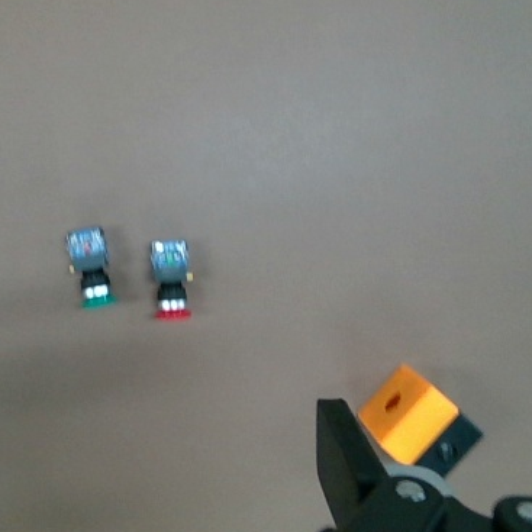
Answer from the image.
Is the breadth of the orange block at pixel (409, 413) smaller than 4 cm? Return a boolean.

false

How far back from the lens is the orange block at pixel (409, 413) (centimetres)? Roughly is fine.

50 cm

